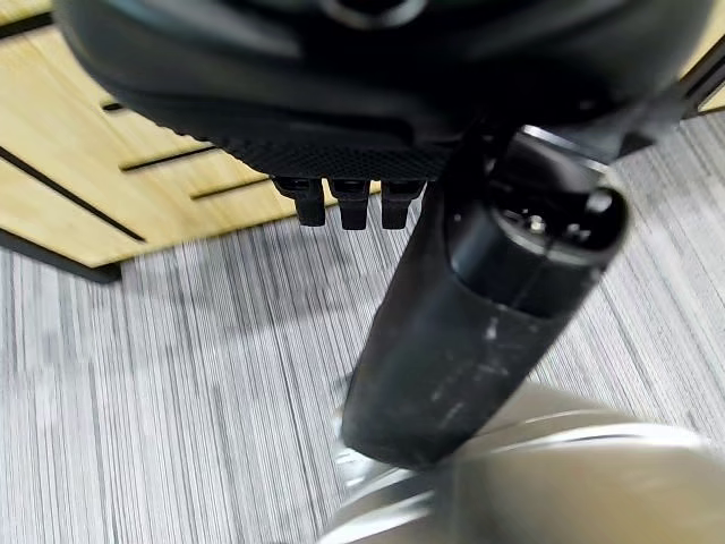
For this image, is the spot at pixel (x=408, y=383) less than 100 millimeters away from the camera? yes
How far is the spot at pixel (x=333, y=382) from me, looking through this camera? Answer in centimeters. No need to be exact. 61
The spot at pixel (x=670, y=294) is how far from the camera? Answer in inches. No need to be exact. 26
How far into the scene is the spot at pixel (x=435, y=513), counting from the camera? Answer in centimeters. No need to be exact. 10
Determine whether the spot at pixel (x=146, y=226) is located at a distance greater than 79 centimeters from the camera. no
